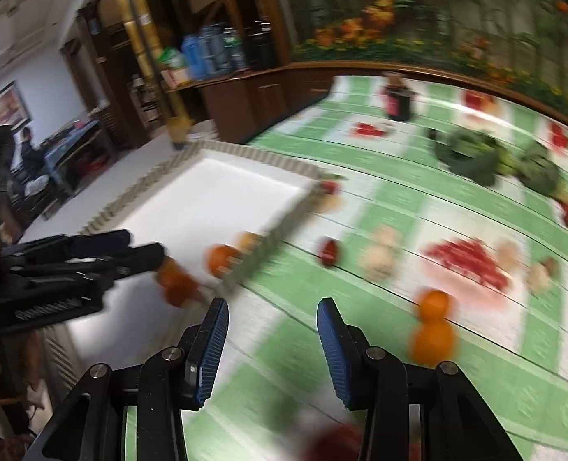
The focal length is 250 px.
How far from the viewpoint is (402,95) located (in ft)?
1.238

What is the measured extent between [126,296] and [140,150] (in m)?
3.581

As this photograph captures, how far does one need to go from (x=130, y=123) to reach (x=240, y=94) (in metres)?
2.636

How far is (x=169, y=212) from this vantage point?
1.011 ft

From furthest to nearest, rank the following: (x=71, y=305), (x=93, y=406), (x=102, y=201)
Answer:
1. (x=102, y=201)
2. (x=71, y=305)
3. (x=93, y=406)

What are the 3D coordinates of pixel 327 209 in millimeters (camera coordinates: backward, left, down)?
(-271, -47, -22)

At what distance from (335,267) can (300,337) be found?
70 mm

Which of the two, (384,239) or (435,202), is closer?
(384,239)

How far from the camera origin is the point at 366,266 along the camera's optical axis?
18.4 centimetres

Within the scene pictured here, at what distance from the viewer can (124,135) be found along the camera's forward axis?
3.039 metres

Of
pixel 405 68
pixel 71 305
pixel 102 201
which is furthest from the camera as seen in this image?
pixel 102 201

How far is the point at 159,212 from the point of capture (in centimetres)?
31.1

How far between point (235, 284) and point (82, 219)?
2.787 metres

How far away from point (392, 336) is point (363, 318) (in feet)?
0.089

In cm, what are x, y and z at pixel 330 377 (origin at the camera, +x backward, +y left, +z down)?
(-15.0, -3.3, 10.0)

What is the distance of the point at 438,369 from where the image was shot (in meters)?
0.062

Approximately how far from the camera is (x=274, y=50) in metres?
1.176

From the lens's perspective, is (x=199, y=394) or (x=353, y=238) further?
(x=353, y=238)

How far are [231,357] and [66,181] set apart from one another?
13.079ft

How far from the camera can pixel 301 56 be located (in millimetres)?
1182

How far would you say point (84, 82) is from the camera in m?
2.804

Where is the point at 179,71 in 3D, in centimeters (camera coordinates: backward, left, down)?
(-149.3, 74.3, -118.9)

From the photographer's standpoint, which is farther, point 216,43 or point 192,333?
point 216,43
